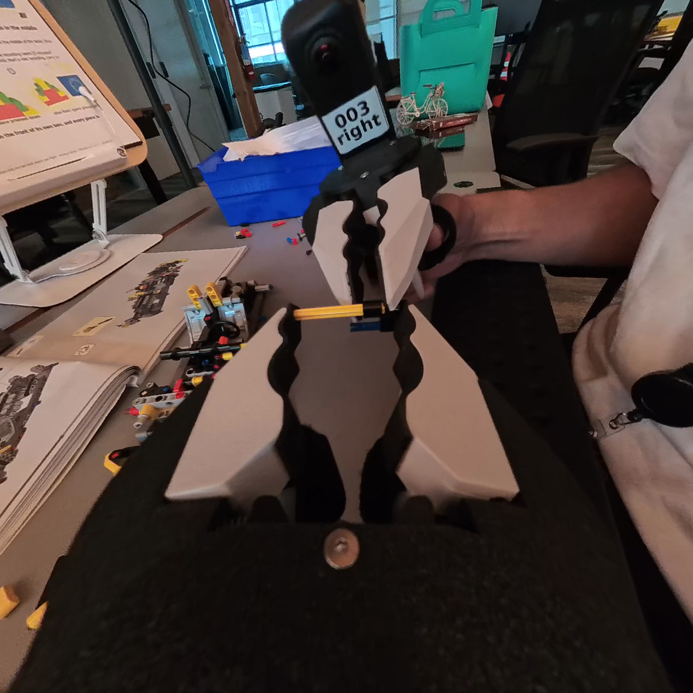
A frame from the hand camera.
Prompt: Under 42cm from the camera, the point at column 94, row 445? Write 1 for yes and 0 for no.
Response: 1

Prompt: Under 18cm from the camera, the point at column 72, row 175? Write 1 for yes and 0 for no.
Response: 0

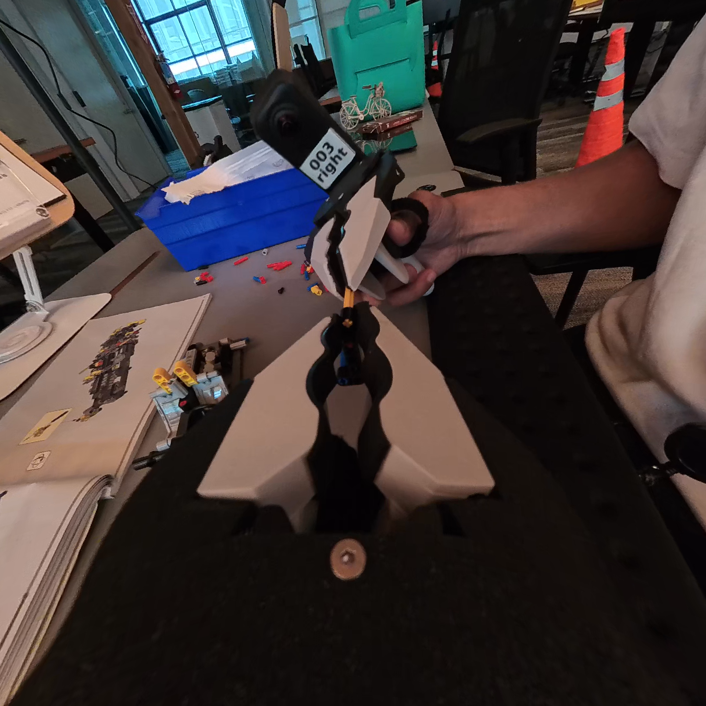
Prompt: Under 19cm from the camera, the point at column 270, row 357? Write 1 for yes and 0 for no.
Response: 0

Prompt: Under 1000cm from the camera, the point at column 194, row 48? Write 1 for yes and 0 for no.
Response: 1

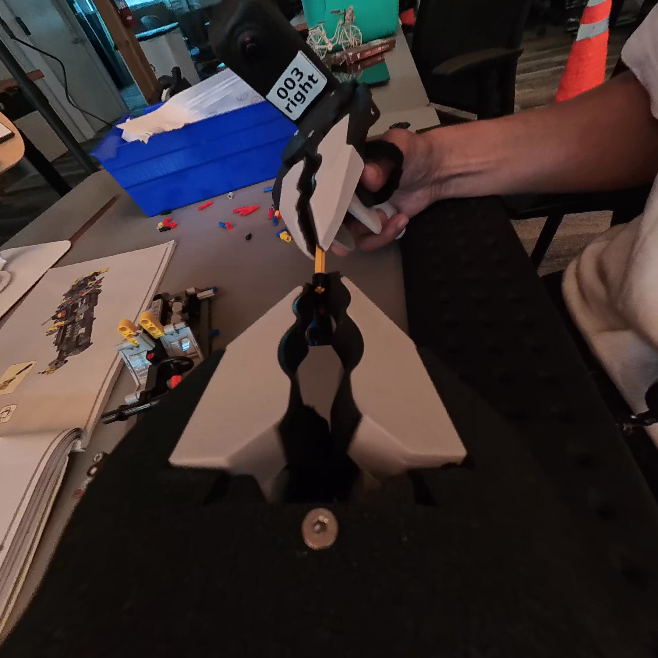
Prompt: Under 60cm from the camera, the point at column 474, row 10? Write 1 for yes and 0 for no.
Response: 0

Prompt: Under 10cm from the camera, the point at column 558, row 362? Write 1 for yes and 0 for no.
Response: 0

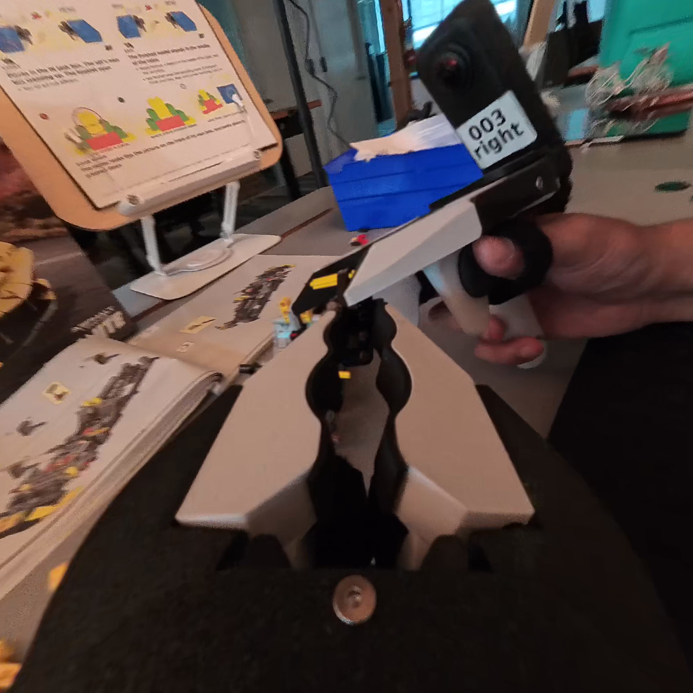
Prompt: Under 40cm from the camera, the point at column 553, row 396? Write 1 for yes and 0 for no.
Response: 1

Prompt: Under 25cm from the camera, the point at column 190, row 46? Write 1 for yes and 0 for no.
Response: 0

